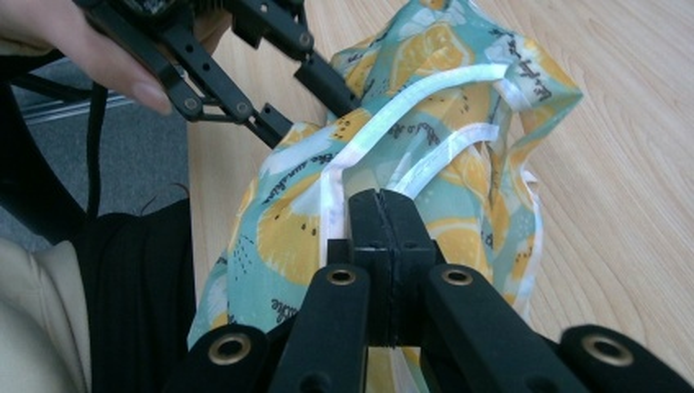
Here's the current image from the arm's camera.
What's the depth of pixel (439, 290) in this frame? 6.7 centimetres
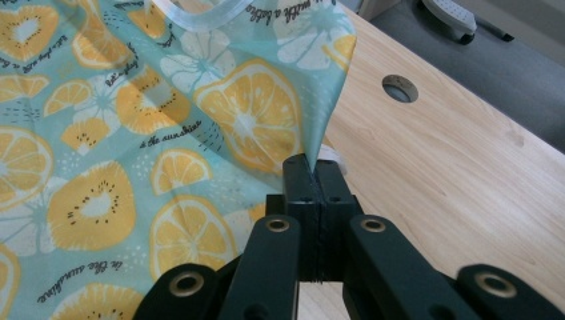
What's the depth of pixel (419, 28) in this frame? 159.3 centimetres
